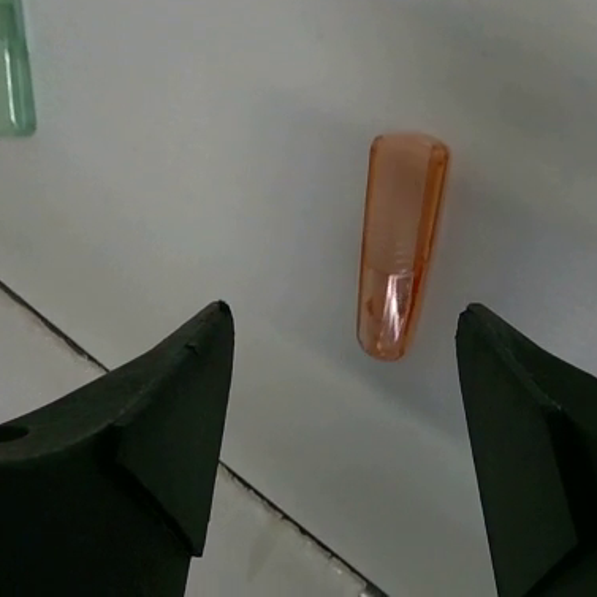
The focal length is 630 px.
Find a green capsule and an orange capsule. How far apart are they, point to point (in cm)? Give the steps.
Green capsule: pixel (2, 49), depth ≈ 29.7 cm
Orange capsule: pixel (406, 178), depth ≈ 21.5 cm
Gap in the image plane ≈ 19.9 cm
Depth gap = 29.7 - 21.5 = 8.2 cm
Total distance = sqrt(gap in the image plane^2 + depth gap^2) = sqrt(19.9^2 + 8.2^2) = 21.5 cm
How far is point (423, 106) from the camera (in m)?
0.218
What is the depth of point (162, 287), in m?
0.291
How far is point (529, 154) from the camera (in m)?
0.204
